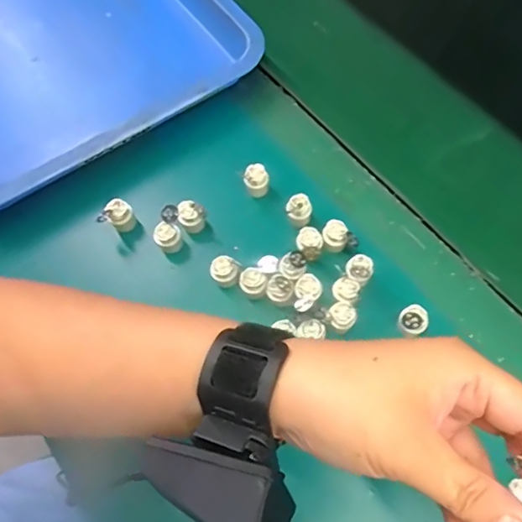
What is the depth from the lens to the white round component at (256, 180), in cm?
43.7
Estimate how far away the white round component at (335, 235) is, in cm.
41.1
